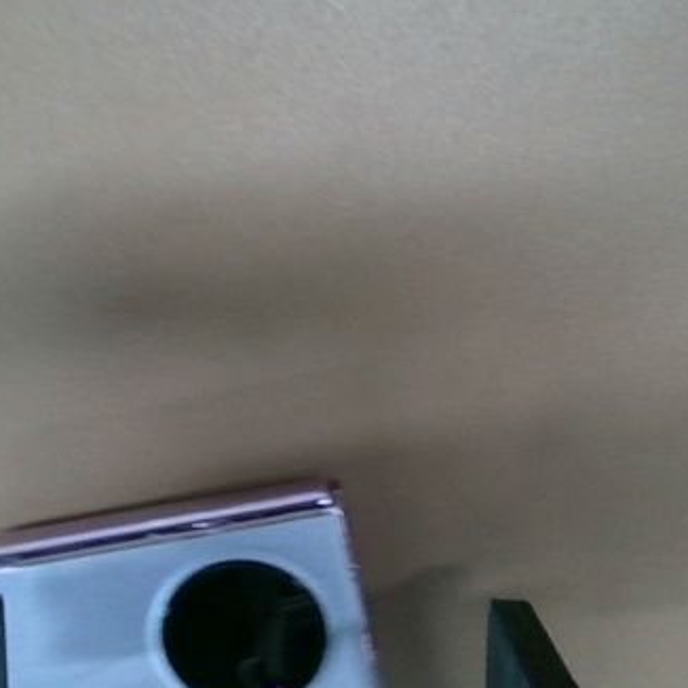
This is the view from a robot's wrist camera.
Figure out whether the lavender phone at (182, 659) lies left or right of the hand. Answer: left
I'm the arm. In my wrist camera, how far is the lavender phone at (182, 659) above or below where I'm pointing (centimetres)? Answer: down by 0.2 cm
